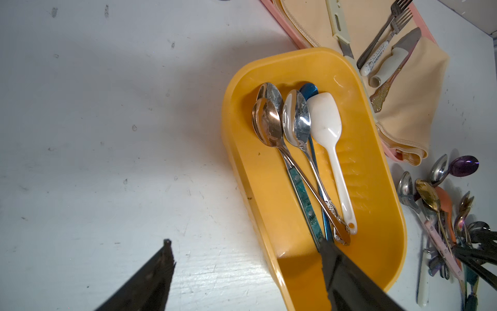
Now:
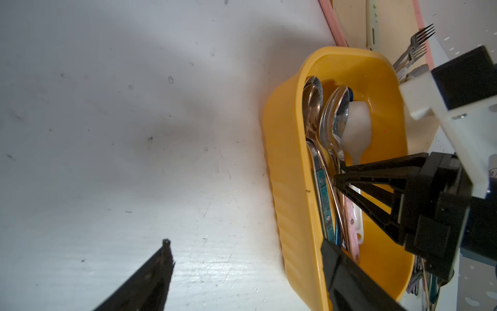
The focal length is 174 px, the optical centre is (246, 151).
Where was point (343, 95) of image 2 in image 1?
[297, 96]
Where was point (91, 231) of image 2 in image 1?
[90, 263]
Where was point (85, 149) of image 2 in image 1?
[75, 201]
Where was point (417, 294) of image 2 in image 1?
[448, 277]
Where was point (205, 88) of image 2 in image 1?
[165, 126]
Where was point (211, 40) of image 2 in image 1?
[164, 83]
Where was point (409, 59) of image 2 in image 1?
[392, 30]
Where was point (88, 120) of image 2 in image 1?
[74, 178]
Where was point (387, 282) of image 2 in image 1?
[380, 273]
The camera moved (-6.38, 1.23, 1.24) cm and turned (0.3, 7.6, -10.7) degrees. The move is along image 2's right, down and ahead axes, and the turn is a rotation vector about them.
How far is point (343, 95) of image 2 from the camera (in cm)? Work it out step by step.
Same point in image 1: (297, 96)
Lens distortion: small
With the camera's turn undone = (297, 96) rotated by (-0.3, -7.6, 10.7) degrees = (282, 107)
Disparity in x = 282 - 343 = -61 px
Pixels from centre = 282 - 246 = 36 px
Depth = (focal length * move right - pixels from centre * move ahead) / disparity = (174 * (-6.38) - 36 * 1.24) / (-61) = (-1110.12 - 44.64) / (-61) = -1154.76 / (-61) = 18.9 cm
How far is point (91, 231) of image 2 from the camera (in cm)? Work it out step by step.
Same point in image 1: (90, 263)
Lens distortion: small, but non-square pixels can throw off triangulation
Depth by eye ~ 11.8 cm
